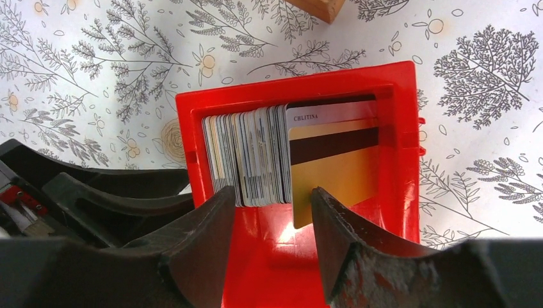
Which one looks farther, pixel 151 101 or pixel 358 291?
pixel 151 101

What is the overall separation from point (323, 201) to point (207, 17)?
17.5 centimetres

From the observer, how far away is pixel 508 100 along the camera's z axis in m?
0.178

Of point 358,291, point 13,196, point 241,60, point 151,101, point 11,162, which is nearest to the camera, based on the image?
point 358,291

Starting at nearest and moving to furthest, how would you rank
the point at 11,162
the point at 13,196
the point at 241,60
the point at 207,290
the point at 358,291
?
the point at 358,291, the point at 207,290, the point at 13,196, the point at 11,162, the point at 241,60

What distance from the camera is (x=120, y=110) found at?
0.251m

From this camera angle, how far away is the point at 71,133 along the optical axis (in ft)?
0.884

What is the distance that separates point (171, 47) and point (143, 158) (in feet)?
0.338

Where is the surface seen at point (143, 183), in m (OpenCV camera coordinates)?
(-0.099, 0.020, 0.210)

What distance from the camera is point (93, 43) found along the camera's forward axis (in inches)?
9.55

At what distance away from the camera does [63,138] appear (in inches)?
10.76

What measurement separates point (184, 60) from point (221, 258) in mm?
175

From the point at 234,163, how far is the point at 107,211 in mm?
65

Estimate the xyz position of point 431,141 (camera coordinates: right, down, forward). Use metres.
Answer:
(0.111, -0.011, 0.194)

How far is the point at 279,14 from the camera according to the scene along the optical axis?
20.1cm

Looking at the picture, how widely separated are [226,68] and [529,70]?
0.204m

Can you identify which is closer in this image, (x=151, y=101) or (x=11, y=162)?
(x=11, y=162)

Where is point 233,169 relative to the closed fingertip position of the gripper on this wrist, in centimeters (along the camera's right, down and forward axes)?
(-2.2, -1.2, 0.6)

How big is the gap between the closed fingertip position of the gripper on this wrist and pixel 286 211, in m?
0.087

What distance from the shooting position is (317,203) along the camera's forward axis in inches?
4.84

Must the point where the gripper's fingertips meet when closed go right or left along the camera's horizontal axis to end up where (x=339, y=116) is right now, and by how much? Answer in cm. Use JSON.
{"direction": "right", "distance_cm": 3.7}

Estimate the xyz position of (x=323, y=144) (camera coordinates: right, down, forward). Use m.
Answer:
(0.026, -0.007, 0.149)

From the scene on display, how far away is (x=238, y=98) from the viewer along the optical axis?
144 mm

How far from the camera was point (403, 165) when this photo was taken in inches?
5.32

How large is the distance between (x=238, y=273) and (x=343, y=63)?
16.5 cm

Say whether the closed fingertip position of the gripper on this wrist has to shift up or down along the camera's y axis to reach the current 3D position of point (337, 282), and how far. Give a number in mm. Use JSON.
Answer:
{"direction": "down", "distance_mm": 20}

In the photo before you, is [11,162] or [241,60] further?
[241,60]
